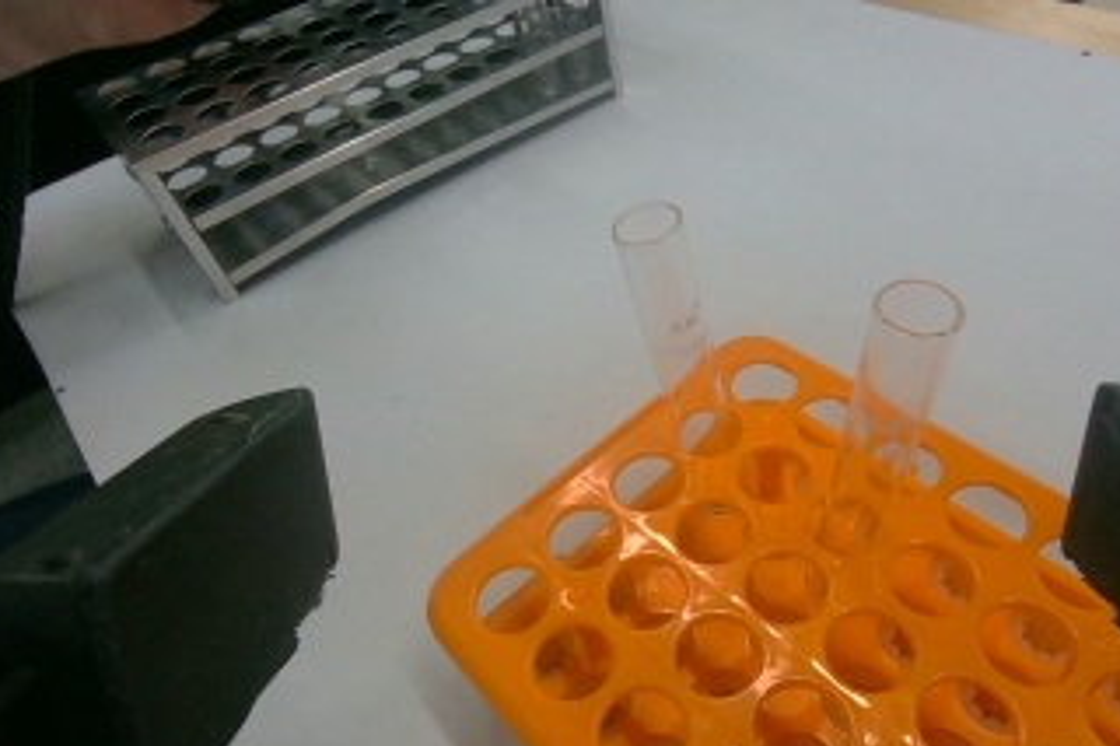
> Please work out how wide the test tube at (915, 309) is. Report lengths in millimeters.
My estimate is 14mm.
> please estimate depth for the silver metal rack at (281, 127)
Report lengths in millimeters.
Looks like 359mm.
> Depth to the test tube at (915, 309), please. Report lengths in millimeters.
I'd estimate 126mm.
